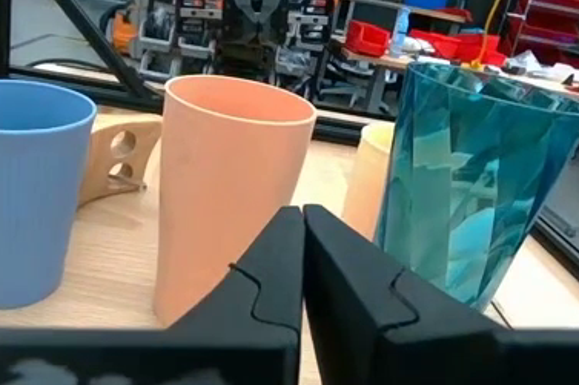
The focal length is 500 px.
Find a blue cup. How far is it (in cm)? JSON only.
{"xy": [8, 151], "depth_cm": 22.1}
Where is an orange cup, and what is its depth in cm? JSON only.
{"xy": [237, 121], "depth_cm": 21.4}
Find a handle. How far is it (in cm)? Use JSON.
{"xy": [123, 132], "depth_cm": 38.0}
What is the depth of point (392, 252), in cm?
26.8
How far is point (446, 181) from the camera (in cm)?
23.6
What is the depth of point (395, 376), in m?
0.054
